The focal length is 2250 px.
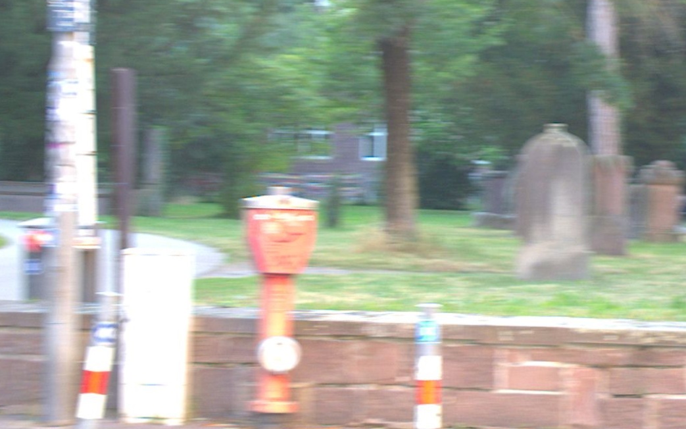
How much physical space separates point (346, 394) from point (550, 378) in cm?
112

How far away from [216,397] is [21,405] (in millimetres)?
1091

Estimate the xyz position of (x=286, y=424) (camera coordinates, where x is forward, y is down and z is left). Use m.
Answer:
(11.99, 1.11, 0.30)

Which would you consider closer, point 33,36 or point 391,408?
point 391,408

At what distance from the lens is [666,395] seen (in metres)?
12.1

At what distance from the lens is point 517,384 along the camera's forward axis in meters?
12.2

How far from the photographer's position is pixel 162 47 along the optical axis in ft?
184

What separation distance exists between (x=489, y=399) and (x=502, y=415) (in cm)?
11

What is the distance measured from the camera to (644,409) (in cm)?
1210

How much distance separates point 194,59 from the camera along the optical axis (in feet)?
181

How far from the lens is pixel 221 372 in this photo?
489 inches

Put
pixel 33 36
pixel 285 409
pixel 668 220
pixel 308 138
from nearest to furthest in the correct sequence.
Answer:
pixel 285 409 < pixel 668 220 < pixel 33 36 < pixel 308 138

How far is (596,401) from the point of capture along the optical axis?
12123 mm

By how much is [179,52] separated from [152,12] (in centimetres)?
140

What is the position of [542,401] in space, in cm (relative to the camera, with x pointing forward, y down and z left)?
(1218, 101, -108)

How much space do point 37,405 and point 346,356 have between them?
5.74 feet

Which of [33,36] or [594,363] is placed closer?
[594,363]

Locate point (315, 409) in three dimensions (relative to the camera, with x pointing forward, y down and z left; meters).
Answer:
(12.34, 1.06, 0.15)

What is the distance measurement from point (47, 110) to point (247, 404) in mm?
42639

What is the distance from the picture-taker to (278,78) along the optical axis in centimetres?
5971

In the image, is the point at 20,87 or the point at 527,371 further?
the point at 20,87

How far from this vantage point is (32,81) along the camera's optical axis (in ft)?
178

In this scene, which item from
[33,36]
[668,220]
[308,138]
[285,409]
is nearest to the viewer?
[285,409]
